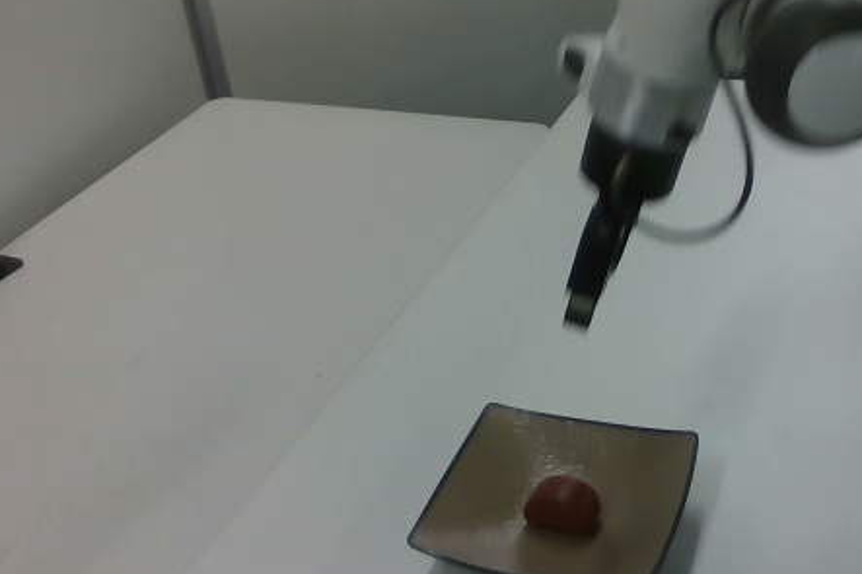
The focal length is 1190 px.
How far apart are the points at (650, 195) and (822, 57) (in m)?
0.199
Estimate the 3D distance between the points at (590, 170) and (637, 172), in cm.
3.8
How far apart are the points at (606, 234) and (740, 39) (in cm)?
16.3
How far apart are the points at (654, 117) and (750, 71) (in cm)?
10.0
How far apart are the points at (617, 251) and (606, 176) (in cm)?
6.3
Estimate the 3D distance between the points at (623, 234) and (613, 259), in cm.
2.1
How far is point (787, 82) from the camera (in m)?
0.724
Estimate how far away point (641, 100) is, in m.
0.823
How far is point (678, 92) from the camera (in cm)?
81.7
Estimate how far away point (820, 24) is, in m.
0.708
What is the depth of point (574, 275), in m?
0.889
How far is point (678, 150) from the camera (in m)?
0.864
